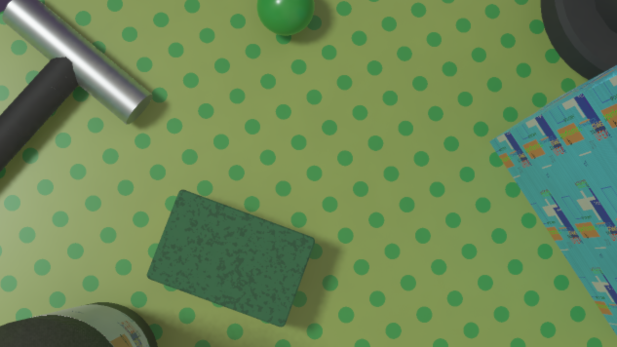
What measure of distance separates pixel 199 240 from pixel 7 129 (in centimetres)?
14.7

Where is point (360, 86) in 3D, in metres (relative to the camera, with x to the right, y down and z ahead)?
(0.037, -0.062, 0.591)

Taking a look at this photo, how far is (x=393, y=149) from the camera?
1.927 feet

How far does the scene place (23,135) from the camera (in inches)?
21.66

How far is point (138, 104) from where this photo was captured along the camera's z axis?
1.817ft

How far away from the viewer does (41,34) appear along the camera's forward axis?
55.3cm

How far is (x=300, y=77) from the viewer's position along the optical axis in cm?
58.8

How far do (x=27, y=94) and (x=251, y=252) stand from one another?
0.599ft

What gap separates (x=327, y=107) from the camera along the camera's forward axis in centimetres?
58.7

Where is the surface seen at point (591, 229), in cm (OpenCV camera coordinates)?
(17.5, 3.5, 51.8)

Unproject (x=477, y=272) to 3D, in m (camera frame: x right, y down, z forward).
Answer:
(0.117, 0.069, 0.582)

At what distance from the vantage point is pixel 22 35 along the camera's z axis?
22.02 inches

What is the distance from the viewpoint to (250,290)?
533mm

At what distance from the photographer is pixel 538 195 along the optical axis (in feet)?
1.85
